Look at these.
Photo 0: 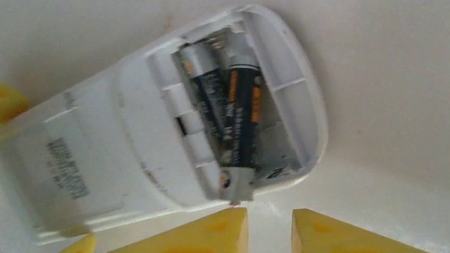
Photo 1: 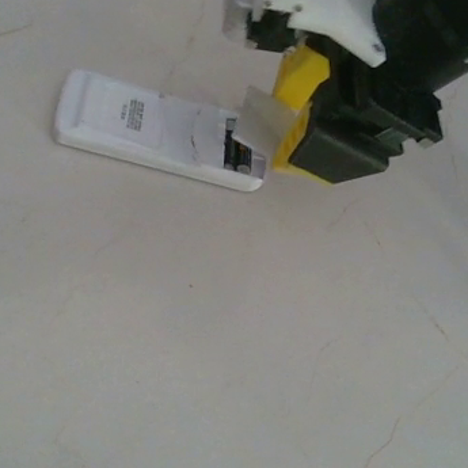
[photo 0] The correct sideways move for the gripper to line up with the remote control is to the left.
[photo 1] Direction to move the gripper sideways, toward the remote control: left.
